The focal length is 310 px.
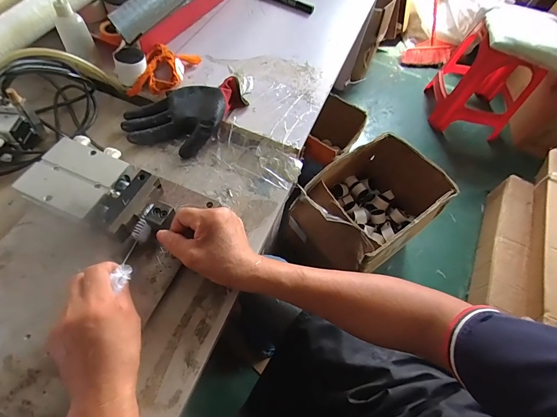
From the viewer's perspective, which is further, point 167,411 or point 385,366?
point 385,366

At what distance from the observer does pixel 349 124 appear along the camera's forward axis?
130.9 centimetres

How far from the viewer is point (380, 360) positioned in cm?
48.0

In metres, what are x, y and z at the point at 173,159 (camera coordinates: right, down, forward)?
(-0.172, -0.080, 0.505)

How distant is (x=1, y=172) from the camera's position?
18.27 inches

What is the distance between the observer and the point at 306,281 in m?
0.37

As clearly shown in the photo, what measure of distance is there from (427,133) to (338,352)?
168.3 cm

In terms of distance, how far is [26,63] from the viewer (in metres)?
0.42

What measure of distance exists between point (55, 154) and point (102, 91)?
0.19 metres

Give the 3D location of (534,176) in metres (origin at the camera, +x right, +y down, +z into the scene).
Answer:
(1.218, -0.154, 1.490)

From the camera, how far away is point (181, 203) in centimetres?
45.2

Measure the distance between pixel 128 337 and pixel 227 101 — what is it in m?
0.39

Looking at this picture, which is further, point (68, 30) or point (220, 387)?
point (220, 387)

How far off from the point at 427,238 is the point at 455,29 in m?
1.50

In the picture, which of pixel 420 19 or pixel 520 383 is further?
pixel 420 19

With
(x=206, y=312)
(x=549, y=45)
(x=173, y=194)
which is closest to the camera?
(x=206, y=312)

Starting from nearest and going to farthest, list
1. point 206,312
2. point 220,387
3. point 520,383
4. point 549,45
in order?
point 520,383 → point 206,312 → point 220,387 → point 549,45

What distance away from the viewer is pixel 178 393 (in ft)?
1.13

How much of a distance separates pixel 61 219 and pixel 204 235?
222 mm

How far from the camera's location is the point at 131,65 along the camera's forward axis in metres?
0.53

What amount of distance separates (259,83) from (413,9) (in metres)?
2.16

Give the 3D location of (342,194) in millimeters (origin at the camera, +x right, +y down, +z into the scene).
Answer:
(252, -55, 1233)

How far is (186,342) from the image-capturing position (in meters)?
0.37
